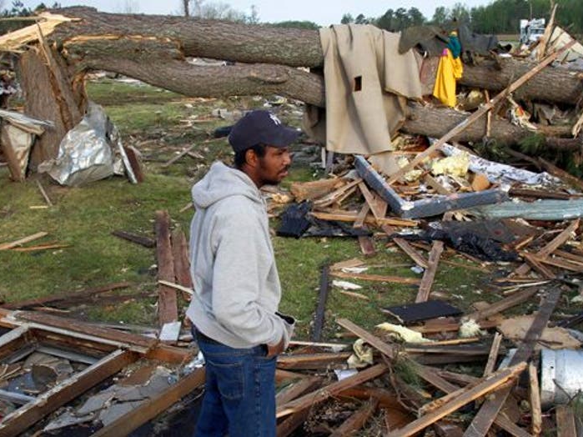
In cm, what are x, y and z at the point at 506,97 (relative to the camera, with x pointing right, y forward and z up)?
(370, 1068, 209)

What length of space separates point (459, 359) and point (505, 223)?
3.51m

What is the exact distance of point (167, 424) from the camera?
4.24 metres

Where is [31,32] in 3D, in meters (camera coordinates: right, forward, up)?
(-3.81, 9.22, 2.72)

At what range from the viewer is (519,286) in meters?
6.32

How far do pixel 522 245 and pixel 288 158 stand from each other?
5272 mm

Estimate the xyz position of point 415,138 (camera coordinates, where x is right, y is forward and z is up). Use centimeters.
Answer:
(221, 1110, 143)

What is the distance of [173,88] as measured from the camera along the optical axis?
10066 mm

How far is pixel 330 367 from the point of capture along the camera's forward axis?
185 inches

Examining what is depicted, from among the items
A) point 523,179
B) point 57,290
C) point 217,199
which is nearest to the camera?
point 217,199

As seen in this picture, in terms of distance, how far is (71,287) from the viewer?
6.68 metres

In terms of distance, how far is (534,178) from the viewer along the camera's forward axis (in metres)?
9.24

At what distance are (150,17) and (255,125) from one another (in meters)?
8.03

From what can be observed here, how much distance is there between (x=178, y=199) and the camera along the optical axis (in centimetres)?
959

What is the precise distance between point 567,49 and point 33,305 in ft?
31.2

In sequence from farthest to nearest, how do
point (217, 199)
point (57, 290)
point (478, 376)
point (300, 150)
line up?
1. point (300, 150)
2. point (57, 290)
3. point (478, 376)
4. point (217, 199)

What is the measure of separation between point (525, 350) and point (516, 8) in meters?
40.9

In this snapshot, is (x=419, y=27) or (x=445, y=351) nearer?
(x=445, y=351)

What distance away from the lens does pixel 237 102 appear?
18468 millimetres

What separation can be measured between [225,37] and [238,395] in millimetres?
8232

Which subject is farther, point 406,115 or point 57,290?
point 406,115

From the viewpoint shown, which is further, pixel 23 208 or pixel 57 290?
pixel 23 208

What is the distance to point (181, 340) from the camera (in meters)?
5.31
